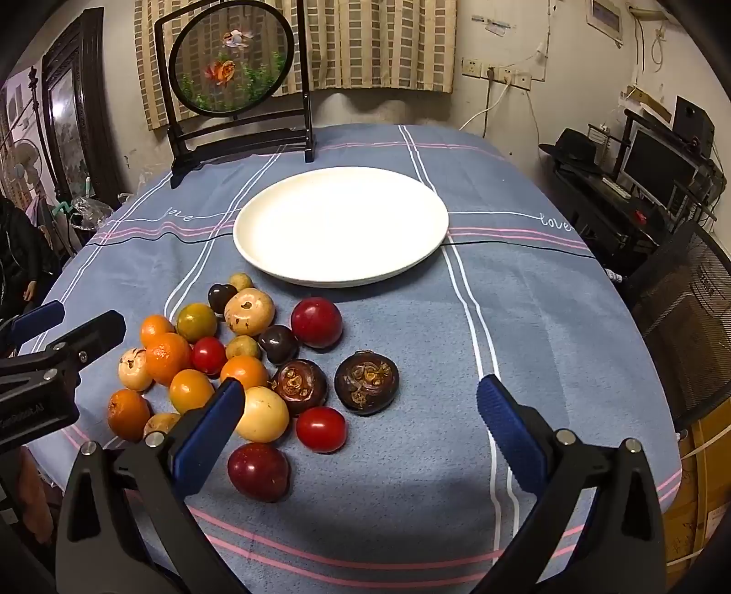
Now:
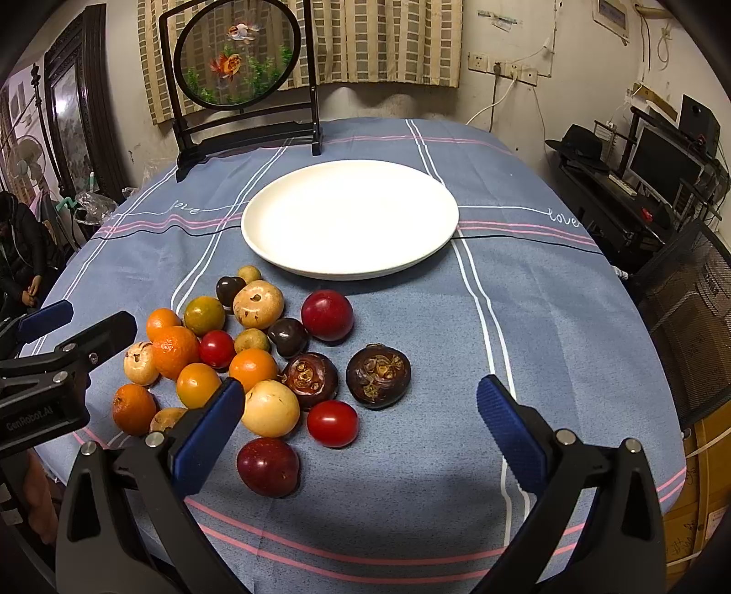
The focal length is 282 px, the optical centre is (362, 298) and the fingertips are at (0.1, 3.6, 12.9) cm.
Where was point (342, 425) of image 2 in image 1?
[331, 431]
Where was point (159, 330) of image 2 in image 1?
[153, 336]
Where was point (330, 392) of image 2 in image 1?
[319, 398]
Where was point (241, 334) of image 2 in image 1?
[232, 341]
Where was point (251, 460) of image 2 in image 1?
[241, 465]
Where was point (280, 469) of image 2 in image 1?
[270, 474]
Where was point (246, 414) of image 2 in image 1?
[244, 416]
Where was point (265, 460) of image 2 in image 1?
[255, 465]
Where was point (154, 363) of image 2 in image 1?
[147, 369]
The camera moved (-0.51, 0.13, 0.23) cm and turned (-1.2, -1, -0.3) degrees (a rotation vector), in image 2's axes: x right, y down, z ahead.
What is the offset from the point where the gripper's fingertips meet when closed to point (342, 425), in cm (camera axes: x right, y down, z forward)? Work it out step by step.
In image 1: (331, 431)
Lens distortion: small
Without the rotation = (331, 431) rotated by (1.2, 1, 0.3) degrees = (336, 423)
Shift in x = 336 − 342 = -6 px, too small to triangulate
Depth by eye ≈ 16.0 cm
Right of the camera ≈ -1.2 cm
Down from the camera ≈ 7.8 cm
From the fingertips = (right, down, depth) − fingertips = (-1.2, 7.8, 16.0) − (0.1, 3.6, 12.9) = (-1.3, 4.2, 3.1) cm
Is that point where the fingertips would close? no
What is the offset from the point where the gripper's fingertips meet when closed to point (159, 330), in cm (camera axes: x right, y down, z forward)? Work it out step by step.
In image 1: (153, 336)
Lens distortion: too large to triangulate
Depth by eye ≈ 20.5 cm
Right of the camera ≈ -18.3 cm
Down from the camera ≈ 2.8 cm
From the fingertips = (right, down, depth) − fingertips = (-18.3, 2.8, 20.5) − (0.1, 3.6, 12.9) = (-18.4, -0.8, 7.6) cm
Is that point where the fingertips would close? no
